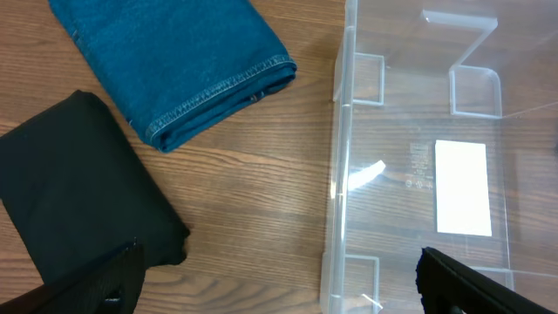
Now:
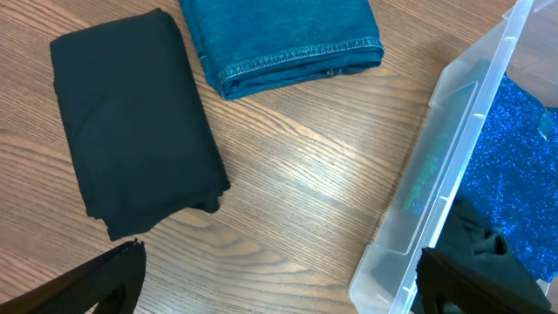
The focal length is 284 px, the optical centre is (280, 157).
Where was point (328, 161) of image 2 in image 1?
[278, 179]
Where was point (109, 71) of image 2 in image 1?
[43, 162]
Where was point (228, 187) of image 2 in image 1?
[188, 233]
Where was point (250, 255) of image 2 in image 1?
[230, 294]
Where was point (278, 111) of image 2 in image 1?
[218, 147]
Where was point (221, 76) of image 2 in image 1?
[148, 134]
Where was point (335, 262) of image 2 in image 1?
[313, 274]
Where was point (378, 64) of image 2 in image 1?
[294, 76]
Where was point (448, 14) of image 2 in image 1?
hidden
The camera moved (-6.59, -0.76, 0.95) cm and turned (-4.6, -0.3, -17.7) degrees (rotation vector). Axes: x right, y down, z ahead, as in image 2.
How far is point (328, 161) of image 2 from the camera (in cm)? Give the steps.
In image 1: (278, 179)
Lens distortion: small
With the camera's turn undone = (278, 179) rotated by (4.6, 0.3, 17.7) degrees = (276, 155)
Disparity in x = 276 − 328 = -52 px
Pixels from centre = 276 − 280 = -4 px
Depth = (focal length × move right − pixels from centre × move ahead) ÷ disparity = (284 × (-6.59) − (-4) × 0.95) ÷ (-52) = (-1871.56 − (-3.8)) ÷ (-52) = -1867.76 ÷ (-52) = 35.9 cm
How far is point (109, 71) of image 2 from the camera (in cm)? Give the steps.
In image 1: (43, 162)
Lens distortion: small
With the camera's turn undone = (43, 162) rotated by (4.6, 0.3, 17.7) degrees = (56, 67)
Disparity in x = 56 − 109 = -53 px
Pixels from centre = 56 − 280 = -224 px
Depth = (focal length × move right − pixels from centre × move ahead) ÷ disparity = (284 × (-6.59) − (-224) × 0.95) ÷ (-53) = (-1871.56 − (-212.8)) ÷ (-53) = -1658.76 ÷ (-53) = 31.3 cm
